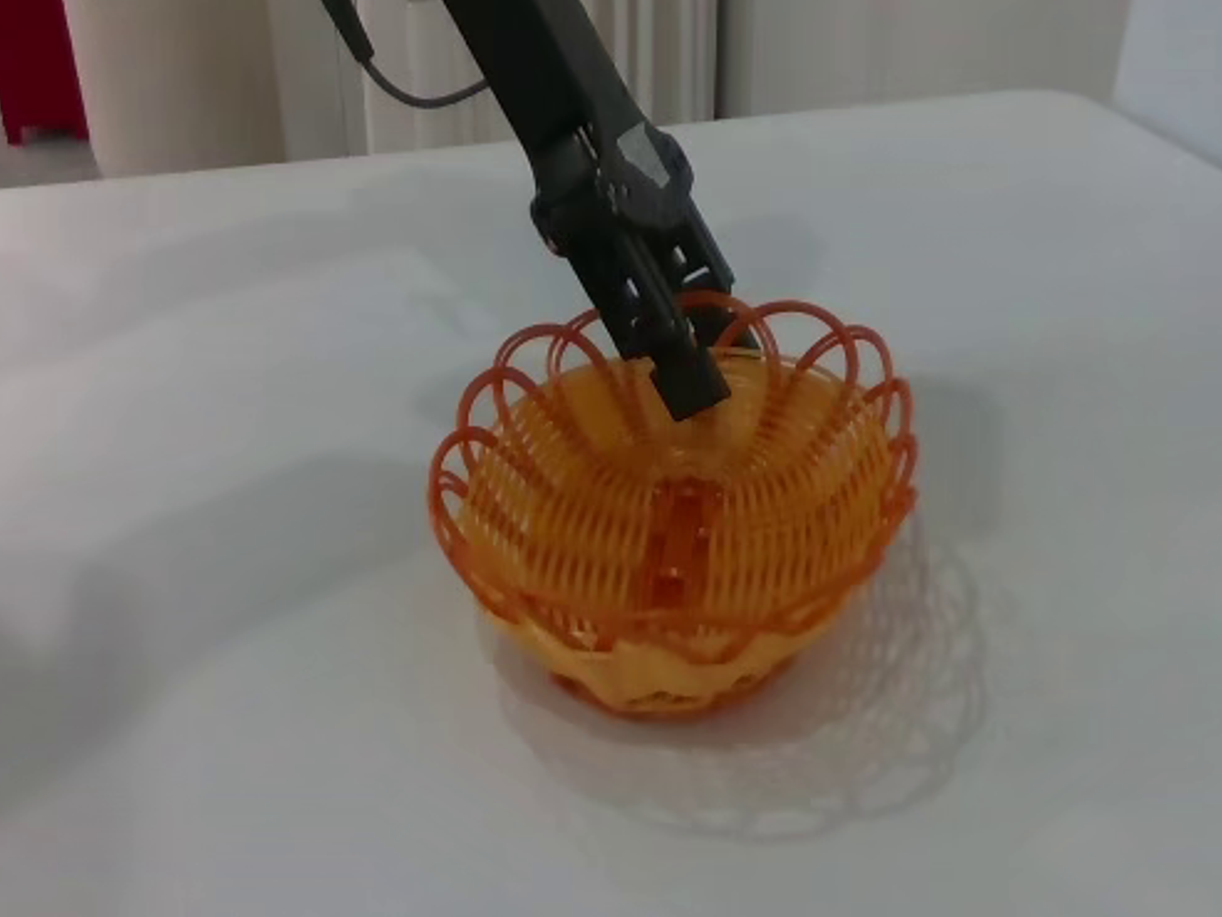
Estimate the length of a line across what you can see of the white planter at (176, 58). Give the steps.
True size ≈ 24.4 cm
Opposite edges: (78, 70), (270, 48)
Apparent size = √((270 − 78)² + (70 − 48)²) = 193 px
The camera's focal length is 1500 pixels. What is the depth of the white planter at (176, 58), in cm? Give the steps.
Distance from the camera = focal length × true size / apparent size = 1500 × 24.4 / 193 = 189.6 cm
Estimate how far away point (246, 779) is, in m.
0.348
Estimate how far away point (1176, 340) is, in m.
0.529
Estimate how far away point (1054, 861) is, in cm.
31.8
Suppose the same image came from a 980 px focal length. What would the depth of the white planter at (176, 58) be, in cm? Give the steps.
Distance from the camera = focal length × true size / apparent size = 980 × 24.4 / 193 = 123.9 cm
